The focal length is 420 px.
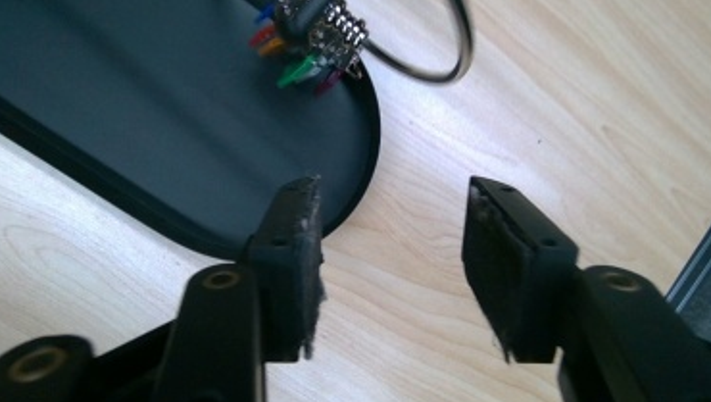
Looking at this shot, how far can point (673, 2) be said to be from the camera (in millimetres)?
308

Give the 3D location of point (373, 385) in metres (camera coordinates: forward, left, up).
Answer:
(0.285, -0.013, -0.126)

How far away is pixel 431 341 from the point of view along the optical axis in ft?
0.952

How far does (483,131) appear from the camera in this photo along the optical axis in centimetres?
28.9

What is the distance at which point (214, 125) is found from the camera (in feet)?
0.844

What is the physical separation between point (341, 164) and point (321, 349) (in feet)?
0.404

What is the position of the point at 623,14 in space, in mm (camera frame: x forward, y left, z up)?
(302, -197, 137)

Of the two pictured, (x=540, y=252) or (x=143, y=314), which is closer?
(x=540, y=252)

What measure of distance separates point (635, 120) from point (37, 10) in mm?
402

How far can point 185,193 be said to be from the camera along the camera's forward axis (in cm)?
25.7

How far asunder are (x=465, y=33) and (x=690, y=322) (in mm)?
1155

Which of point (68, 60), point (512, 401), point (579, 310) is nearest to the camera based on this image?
point (579, 310)

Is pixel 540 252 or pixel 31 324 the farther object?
pixel 31 324

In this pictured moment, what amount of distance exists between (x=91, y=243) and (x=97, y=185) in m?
0.035

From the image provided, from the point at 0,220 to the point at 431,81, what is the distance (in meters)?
0.280

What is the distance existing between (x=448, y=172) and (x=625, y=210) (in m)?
0.143

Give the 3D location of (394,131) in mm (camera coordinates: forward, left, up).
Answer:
(279, -26, 46)

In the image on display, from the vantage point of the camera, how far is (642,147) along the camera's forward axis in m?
0.309

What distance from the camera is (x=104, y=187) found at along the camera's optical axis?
0.252 meters

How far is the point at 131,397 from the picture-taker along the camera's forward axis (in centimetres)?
6.2

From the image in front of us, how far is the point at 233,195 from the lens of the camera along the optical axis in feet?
0.857

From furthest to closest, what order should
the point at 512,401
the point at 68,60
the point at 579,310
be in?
the point at 512,401 → the point at 68,60 → the point at 579,310

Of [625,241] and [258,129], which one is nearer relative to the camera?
[258,129]
